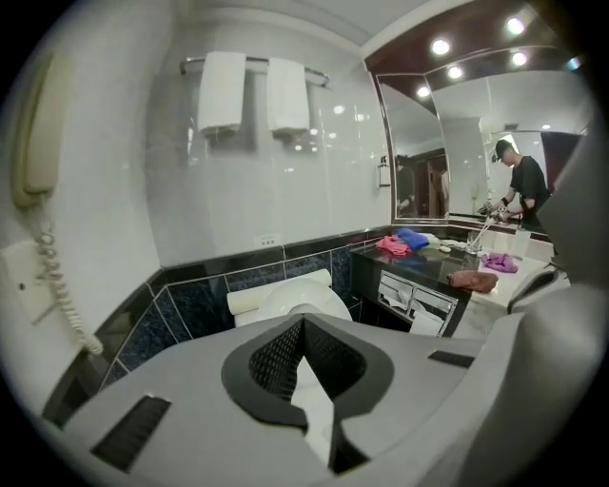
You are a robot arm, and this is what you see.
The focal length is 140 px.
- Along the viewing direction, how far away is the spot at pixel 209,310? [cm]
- About 47.7 centimetres.
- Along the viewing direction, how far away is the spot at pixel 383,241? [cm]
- About 69.3 centimetres.
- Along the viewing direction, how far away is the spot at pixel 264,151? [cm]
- About 45.5 centimetres.
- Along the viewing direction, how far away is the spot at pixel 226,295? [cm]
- About 49.7 centimetres.
